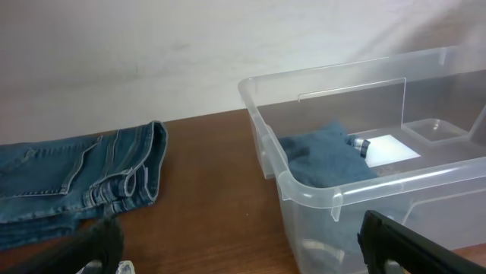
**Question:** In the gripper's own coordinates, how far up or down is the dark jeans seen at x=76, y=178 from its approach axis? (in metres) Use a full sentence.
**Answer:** The TCP, moving up or down in the gripper's own frame to center on the dark jeans seen at x=76, y=178, needs to go 0.146 meters down.

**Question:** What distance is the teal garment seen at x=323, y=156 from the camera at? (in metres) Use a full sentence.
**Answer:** In this image, the depth of the teal garment seen at x=323, y=156 is roughly 0.324 meters.

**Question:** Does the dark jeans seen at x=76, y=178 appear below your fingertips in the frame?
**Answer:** No.

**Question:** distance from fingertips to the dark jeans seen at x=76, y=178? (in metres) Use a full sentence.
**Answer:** From the end effector fingertips to the dark jeans seen at x=76, y=178 it is 0.375 meters.

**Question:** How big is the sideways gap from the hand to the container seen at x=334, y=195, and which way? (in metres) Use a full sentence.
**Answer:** I need to move sideways to line up with the container seen at x=334, y=195, and the move is 0.050 meters right.

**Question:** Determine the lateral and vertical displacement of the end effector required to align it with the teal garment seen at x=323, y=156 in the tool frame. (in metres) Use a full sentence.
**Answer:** The alignment correction needed for the teal garment seen at x=323, y=156 in the end effector's frame is 0.104 meters right and 0.092 meters down.

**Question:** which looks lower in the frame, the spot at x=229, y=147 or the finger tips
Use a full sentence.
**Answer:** The finger tips are lower in the frame.

